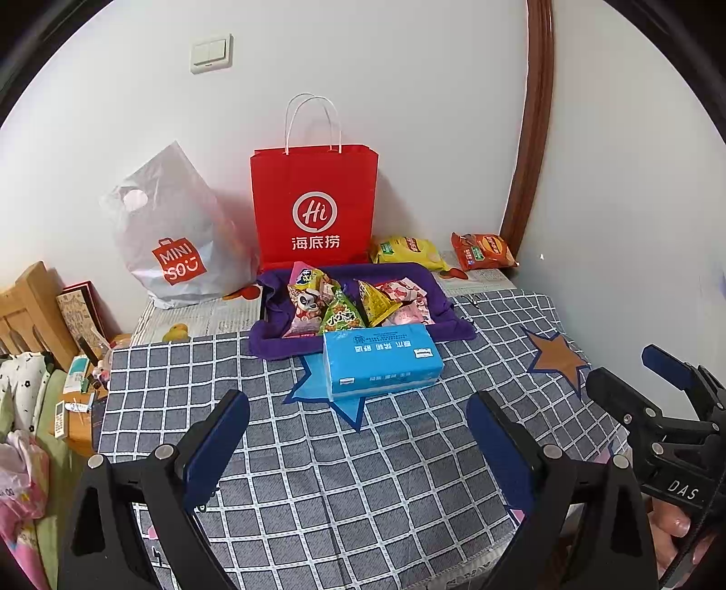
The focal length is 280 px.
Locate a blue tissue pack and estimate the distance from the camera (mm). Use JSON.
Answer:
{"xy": [381, 359], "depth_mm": 363}

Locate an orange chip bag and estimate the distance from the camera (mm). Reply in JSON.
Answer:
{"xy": [483, 252], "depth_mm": 683}

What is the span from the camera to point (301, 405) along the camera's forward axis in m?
0.364

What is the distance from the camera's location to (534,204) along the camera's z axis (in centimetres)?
64.4

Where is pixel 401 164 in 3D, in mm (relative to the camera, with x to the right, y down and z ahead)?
(103, -355, 585)

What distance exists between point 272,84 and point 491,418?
0.634 metres

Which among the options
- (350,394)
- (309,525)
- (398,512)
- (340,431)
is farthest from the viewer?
(350,394)

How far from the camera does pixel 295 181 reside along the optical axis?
449 mm

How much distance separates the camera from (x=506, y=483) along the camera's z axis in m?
0.070

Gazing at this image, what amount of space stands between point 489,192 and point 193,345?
807 millimetres

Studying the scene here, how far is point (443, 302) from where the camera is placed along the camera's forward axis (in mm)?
496

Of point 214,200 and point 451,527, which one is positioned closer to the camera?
point 451,527

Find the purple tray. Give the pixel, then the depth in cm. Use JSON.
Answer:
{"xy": [272, 341], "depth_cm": 40.1}

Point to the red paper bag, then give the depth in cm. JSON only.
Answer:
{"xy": [313, 204], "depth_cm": 48.7}

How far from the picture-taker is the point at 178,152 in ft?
1.074

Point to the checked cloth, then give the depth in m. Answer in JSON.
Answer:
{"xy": [363, 477], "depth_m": 0.290}

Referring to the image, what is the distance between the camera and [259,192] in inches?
17.54

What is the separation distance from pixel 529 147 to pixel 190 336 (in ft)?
3.065

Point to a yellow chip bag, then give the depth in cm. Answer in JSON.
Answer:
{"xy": [409, 252], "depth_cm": 63.3}

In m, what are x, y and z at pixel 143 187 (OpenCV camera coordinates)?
(-0.327, -0.194, 0.297)

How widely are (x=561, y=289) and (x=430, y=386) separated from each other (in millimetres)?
511

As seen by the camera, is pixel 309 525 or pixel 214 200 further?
pixel 214 200

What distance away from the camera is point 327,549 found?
220 mm
